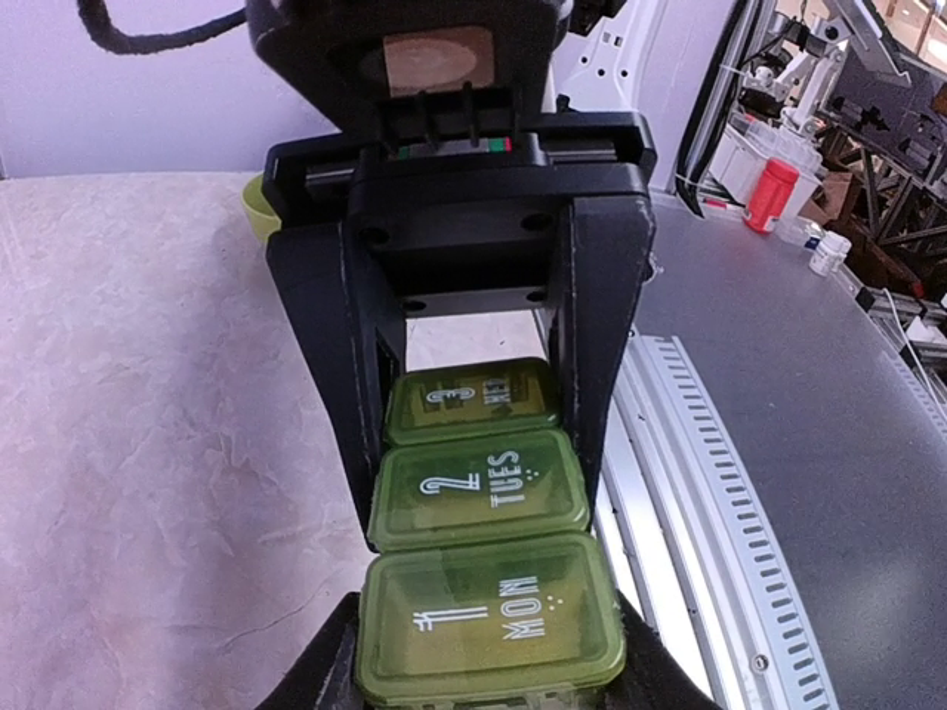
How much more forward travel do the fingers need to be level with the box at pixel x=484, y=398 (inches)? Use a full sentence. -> The along-axis distance from the fingertips to the box at pixel x=484, y=398 works out to 1.5 in.
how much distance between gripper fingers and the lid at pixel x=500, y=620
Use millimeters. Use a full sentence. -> The straight-line distance between the gripper tips and the lid at pixel x=500, y=620 is 27 mm.
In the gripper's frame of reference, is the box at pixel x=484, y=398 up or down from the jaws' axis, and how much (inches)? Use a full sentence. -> In the gripper's own frame, the vertical correction needed to align with the box at pixel x=484, y=398 is 1.1 in up.
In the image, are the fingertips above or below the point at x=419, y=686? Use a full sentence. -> In the image, the fingertips are above the point at x=419, y=686.
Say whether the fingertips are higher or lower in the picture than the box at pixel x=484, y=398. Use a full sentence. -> In the picture, the fingertips appear lower than the box at pixel x=484, y=398.
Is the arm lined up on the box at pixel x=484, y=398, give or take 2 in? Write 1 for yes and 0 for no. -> 1
